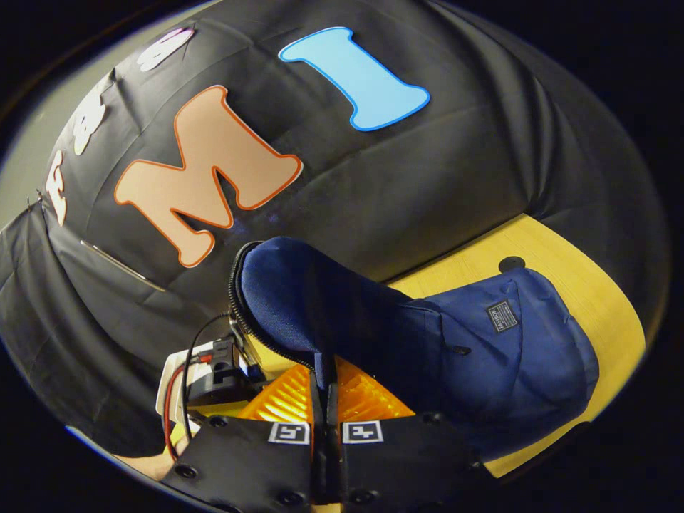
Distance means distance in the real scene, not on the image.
Give an estimate of the distance between the spot at pixel column 405, row 249 and the spot at pixel column 500, row 147. -> 298 mm or so.
Okay, the spot at pixel column 405, row 249 versus the spot at pixel column 239, row 157: which one's closer to the camera? -> Going with the spot at pixel column 239, row 157.
Where along the depth axis is the spot at pixel column 278, row 133, counting from the camera? -> The camera is 295 mm from the spot at pixel column 278, row 133.
dist the spot at pixel column 246, row 164 to the spot at pixel column 239, row 157? -> I'd say 19 mm.
Looking at this photo, what's the depth of the spot at pixel column 500, row 147? -> Roughly 295 mm from the viewpoint.
